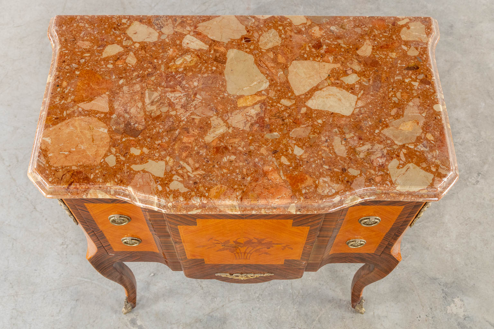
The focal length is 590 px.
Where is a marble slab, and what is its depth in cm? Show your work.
Pixel: (245, 113)
Endpoints: (43, 113), (446, 116)
Size in pixels = sqrt((446 - 43)^2 + (116 - 113)^2) = 403 px
True size ≈ 84.0 cm
Distance from the camera = focal length * true size / size in pixels = 590 * 84.0 / 403 = 123.0 cm
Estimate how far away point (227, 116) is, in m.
1.22
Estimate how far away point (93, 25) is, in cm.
133.8
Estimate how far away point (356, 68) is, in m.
1.28
